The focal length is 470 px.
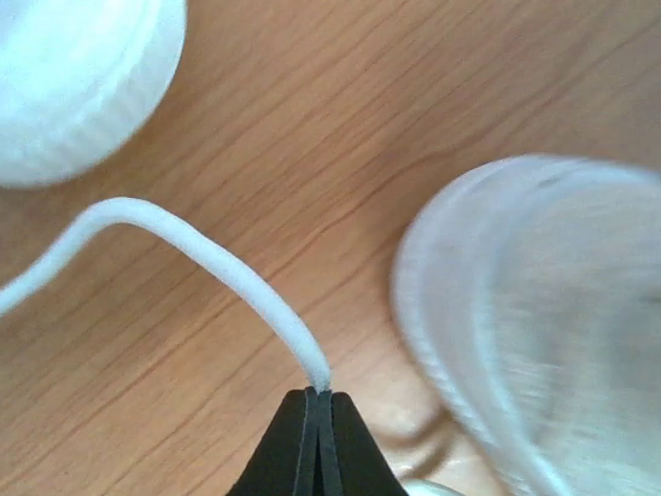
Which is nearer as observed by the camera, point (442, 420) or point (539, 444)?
point (539, 444)

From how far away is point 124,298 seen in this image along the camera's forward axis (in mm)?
137

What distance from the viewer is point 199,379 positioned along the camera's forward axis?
0.465 ft

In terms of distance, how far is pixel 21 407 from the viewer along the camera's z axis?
132 millimetres

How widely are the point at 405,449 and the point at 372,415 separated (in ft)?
0.056

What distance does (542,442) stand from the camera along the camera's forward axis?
13.4 cm

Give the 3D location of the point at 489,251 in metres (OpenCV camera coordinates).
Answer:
(0.045, 0.001, 0.135)

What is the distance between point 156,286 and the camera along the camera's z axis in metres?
0.138

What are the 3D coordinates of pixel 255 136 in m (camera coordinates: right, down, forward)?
(-0.023, -0.033, 0.142)

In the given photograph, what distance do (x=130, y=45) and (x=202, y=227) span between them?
0.056 m

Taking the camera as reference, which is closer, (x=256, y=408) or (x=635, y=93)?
(x=256, y=408)

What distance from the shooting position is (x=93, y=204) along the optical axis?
0.134m

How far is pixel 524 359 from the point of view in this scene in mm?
135

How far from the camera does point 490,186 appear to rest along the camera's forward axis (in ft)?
0.497

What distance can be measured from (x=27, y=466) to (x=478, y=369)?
0.437 ft

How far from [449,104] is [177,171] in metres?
0.088

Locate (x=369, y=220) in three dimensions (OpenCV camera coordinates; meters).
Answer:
(0.012, -0.009, 0.150)

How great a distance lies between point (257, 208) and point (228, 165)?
0.050ft

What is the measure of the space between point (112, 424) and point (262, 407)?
0.045m

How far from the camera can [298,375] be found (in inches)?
5.83
